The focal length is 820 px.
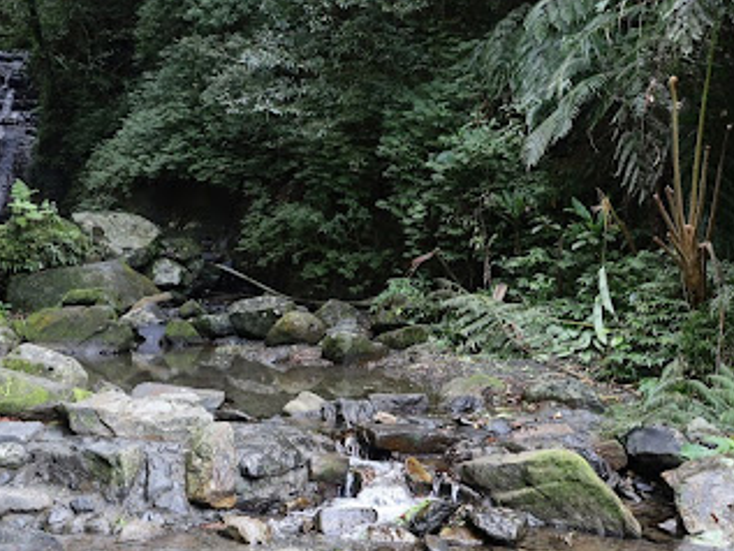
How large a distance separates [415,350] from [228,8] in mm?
7332

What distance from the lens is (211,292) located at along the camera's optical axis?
42.6 ft

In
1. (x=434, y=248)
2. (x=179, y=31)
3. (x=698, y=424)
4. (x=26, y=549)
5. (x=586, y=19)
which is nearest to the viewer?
(x=26, y=549)

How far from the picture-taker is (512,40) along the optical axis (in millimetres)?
9899

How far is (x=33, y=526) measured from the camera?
4.63 meters

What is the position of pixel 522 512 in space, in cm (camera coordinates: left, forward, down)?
(-89, 464, 137)

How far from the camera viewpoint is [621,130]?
25.1 ft

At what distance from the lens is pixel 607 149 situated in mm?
8820

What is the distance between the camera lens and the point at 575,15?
28.6ft

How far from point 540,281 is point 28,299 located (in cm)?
711

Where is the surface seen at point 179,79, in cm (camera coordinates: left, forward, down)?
(329, 1445, -341)

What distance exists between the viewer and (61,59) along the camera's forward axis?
17.2m

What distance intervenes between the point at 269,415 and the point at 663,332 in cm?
337

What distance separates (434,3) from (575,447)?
7.89 metres

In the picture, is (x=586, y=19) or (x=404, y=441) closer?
(x=404, y=441)

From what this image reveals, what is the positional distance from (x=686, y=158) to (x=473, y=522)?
171 inches

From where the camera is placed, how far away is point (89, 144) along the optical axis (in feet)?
54.1

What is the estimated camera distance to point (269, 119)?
12.3m

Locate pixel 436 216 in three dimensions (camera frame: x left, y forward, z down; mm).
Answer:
(-874, 10426, -733)

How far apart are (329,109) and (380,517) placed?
7.67 meters

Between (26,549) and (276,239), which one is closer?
(26,549)

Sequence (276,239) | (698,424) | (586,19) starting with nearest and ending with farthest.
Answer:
1. (698,424)
2. (586,19)
3. (276,239)

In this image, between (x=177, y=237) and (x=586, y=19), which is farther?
(x=177, y=237)
